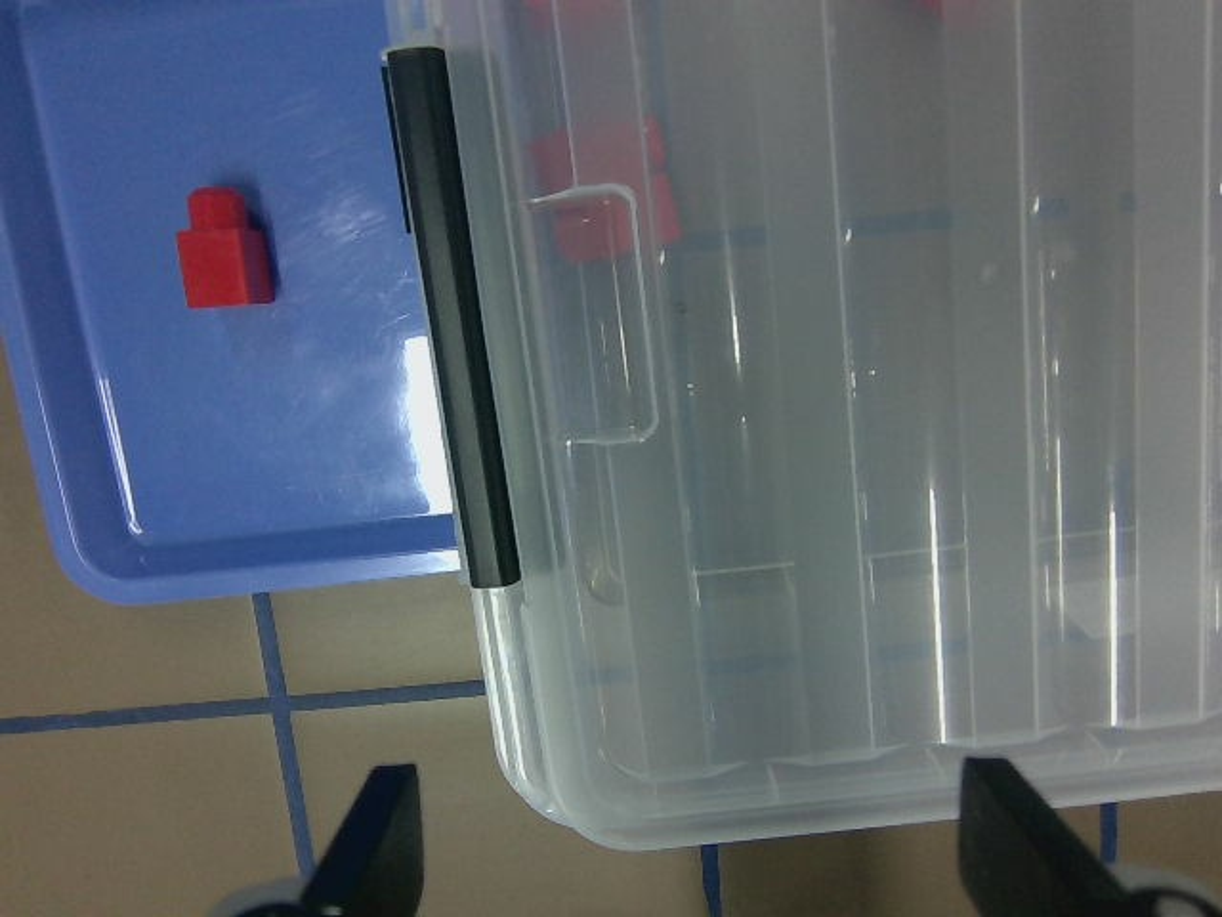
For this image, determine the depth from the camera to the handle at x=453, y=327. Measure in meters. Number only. 0.286
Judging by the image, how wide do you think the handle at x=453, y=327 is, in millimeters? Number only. 17
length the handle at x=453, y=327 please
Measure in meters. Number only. 0.174
